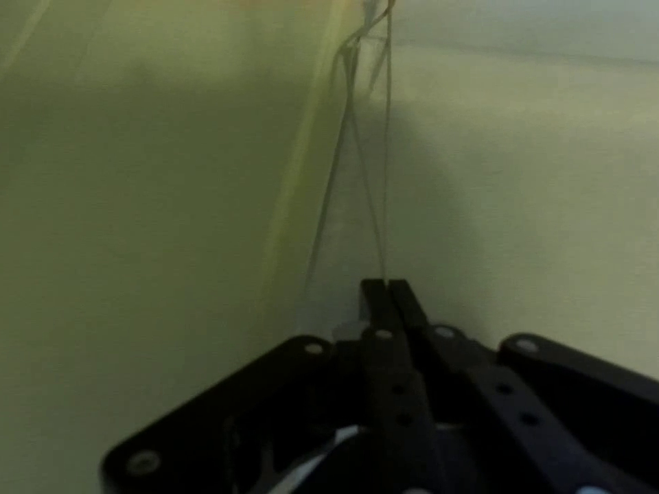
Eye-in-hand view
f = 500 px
Assess if the spot at (186,363) is at a larger distance from the camera than the spot at (494,60).
=> No
Distance, the spot at (178,322) to the spot at (186,363)? Report lengths in centimetres.
=> About 1.4 centimetres apart.
Which object lies further away from the lens, the spot at (97,431) or the spot at (209,184)?
=> The farther one is the spot at (209,184).
For my depth test, please say which of the spot at (82,168) and the spot at (178,322) is the farther object.
=> The spot at (82,168), by depth.
